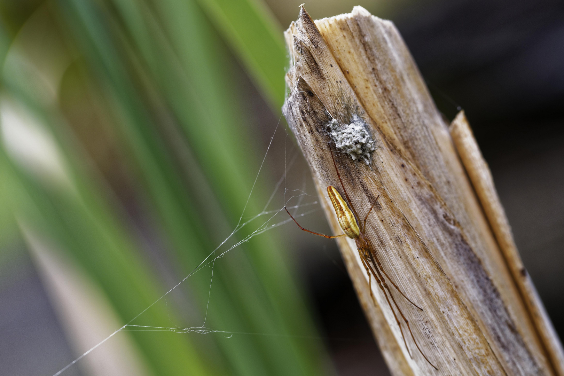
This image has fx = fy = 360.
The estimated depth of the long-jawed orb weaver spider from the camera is 4.8 cm.
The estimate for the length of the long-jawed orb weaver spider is 3.2 cm.
